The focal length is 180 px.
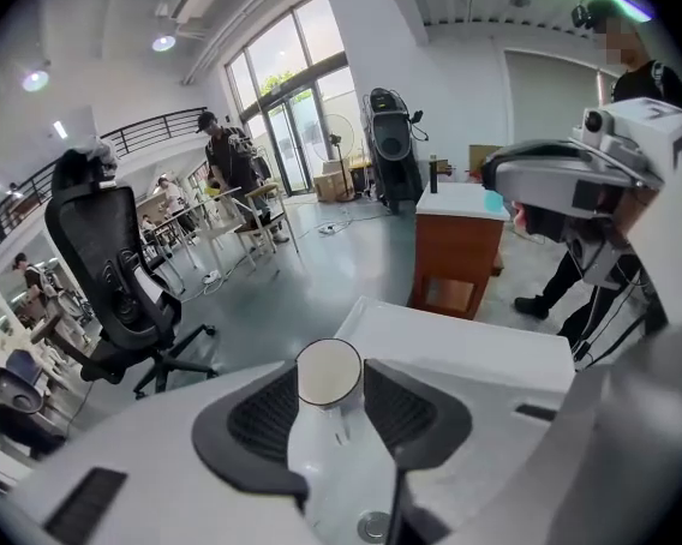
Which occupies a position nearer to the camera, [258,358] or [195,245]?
[258,358]

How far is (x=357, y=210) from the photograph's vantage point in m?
2.646

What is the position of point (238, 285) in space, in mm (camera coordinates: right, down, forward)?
(-941, 115, 1516)

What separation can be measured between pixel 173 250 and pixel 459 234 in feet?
17.675

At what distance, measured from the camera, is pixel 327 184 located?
3.344 metres

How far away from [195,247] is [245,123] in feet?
12.795

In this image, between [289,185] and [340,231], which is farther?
[289,185]

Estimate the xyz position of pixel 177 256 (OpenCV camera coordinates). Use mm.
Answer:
(-3431, -354, 2976)

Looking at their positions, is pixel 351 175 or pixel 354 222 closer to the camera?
pixel 354 222

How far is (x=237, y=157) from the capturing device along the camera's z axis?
1437 mm

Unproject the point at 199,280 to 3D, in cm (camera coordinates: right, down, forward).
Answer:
(-165.0, 8.9, 178.1)

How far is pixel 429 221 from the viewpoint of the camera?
0.787 m

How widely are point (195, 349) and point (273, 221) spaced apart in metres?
1.150

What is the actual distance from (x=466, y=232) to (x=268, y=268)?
1.584 metres

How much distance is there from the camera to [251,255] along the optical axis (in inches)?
79.13

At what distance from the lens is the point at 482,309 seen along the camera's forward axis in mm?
1016

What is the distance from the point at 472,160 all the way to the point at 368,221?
217.3 centimetres

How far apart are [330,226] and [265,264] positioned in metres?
0.969

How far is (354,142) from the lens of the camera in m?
3.330

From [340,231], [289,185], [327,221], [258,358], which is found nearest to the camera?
[258,358]

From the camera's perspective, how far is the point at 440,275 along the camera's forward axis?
36.49 inches

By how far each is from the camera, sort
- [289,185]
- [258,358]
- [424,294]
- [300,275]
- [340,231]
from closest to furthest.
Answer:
[258,358], [424,294], [300,275], [340,231], [289,185]

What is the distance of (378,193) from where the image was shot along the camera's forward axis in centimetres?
275.2
